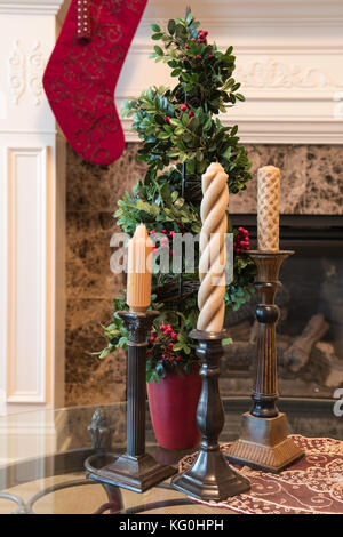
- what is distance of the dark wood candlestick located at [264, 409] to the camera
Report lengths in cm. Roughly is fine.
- ~123 cm
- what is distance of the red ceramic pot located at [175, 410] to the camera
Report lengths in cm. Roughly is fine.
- ~129 cm
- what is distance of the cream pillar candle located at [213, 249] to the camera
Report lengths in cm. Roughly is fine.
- ~112 cm
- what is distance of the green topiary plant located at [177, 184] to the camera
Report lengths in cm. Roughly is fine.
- ~134 cm
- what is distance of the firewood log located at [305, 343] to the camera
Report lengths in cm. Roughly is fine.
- ~245 cm
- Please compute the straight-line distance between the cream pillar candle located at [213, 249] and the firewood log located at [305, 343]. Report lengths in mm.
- ~1389 mm
